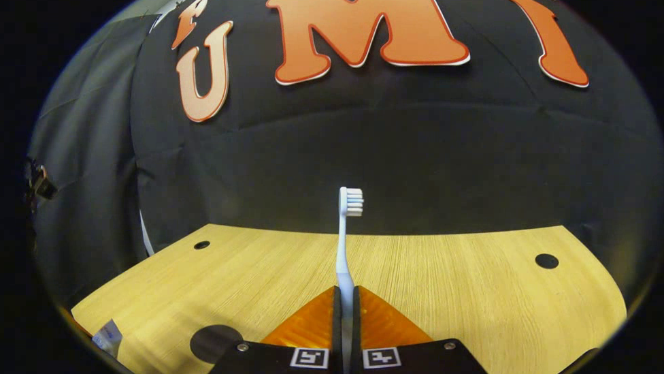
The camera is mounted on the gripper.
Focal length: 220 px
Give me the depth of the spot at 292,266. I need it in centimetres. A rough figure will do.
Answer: Its depth is about 38 centimetres.
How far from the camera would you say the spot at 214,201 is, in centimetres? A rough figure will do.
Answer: 60 centimetres from the camera.
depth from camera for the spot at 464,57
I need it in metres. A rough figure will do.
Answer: The camera is 0.25 metres from the spot at 464,57.
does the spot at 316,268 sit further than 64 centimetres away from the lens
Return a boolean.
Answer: false
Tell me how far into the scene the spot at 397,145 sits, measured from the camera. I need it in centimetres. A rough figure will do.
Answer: I'd estimate 37 centimetres.
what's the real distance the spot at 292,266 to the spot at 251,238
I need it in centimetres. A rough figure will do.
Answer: About 19 centimetres apart.
